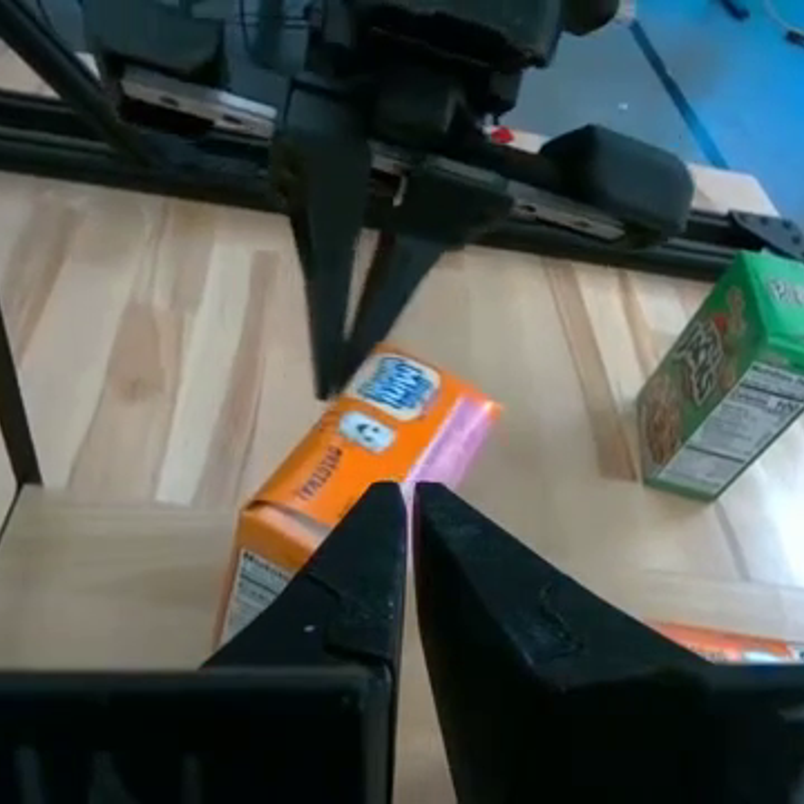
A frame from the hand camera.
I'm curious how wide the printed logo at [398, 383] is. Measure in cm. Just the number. 2.1
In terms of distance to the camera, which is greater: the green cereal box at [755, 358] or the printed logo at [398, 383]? green cereal box
